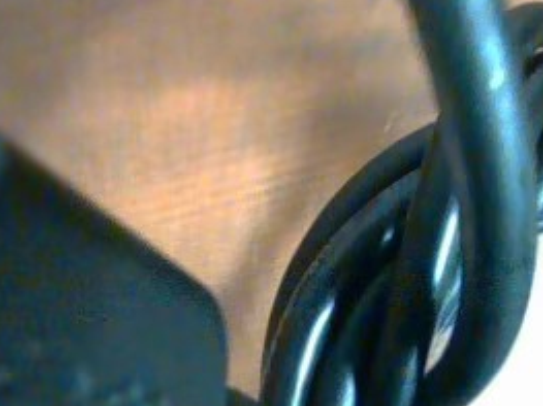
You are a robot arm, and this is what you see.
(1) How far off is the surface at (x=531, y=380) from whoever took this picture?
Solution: About 16 cm
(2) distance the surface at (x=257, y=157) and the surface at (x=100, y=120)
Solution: About 3 cm
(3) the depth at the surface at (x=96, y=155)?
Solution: About 15 cm
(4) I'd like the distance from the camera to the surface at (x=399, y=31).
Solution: About 15 cm
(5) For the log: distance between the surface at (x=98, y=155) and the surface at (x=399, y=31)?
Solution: About 7 cm
